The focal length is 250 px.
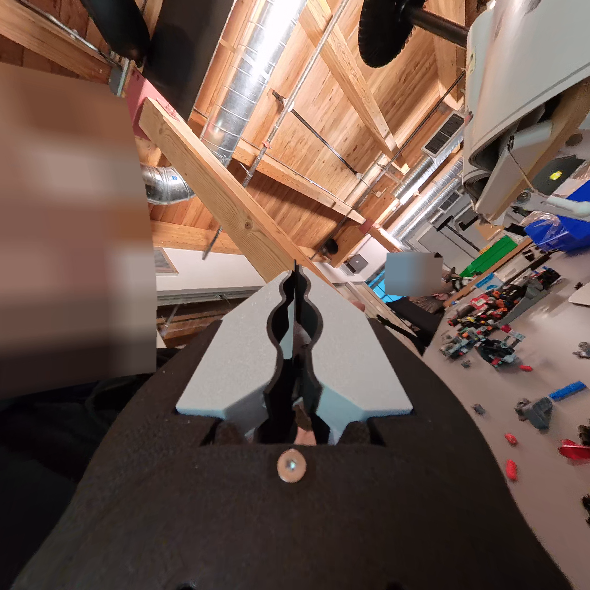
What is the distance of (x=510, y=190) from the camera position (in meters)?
0.289

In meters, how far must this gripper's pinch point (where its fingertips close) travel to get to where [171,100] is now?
1.782

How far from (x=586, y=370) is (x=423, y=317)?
123.3 centimetres

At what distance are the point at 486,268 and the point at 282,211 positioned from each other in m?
3.147

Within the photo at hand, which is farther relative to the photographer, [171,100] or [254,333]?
[171,100]

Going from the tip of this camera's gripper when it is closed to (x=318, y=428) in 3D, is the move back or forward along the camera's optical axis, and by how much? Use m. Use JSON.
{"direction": "forward", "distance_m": 0.048}

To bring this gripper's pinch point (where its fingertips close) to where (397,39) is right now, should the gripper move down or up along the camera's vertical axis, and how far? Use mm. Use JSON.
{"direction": "up", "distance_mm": 1182}

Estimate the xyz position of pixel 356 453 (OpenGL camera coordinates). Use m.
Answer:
(0.013, -0.033, -0.051)

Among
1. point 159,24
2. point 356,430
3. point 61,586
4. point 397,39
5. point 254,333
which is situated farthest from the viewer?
point 159,24

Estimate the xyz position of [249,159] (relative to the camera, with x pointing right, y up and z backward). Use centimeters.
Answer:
(-47.4, 140.4, -257.3)

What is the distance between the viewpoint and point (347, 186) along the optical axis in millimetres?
4800

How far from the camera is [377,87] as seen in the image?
11.199 ft

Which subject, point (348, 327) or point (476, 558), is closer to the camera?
point (476, 558)

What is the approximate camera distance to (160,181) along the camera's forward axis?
1763 mm

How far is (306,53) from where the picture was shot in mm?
2514

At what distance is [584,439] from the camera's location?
5.80 inches

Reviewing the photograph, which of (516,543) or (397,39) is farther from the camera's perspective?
(397,39)

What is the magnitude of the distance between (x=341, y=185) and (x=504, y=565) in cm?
513.2

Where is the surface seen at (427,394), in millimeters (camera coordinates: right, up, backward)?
(36, -27, -68)

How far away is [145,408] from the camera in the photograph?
64 mm

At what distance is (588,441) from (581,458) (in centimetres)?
1.1

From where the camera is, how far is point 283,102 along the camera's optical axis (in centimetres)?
259.8

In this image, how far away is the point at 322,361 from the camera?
0.077 metres

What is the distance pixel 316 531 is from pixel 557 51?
286mm

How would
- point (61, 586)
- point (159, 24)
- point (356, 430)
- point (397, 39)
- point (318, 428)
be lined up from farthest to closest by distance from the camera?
1. point (159, 24)
2. point (397, 39)
3. point (318, 428)
4. point (356, 430)
5. point (61, 586)

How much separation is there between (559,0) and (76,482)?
1.739ft

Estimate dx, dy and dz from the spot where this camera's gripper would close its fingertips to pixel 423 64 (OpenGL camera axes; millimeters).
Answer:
(1871, 3350, -3459)
